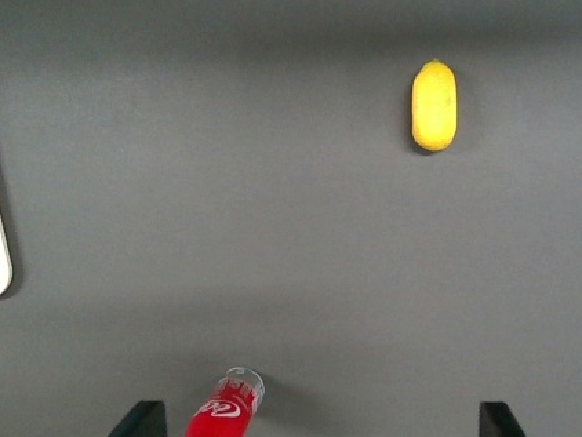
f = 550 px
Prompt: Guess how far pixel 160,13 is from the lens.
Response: around 57.6cm

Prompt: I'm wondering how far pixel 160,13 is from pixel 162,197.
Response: around 18.7cm

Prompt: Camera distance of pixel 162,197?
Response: around 60.0cm

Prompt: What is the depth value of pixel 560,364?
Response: around 56.7cm

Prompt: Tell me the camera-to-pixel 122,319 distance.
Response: around 62.5cm

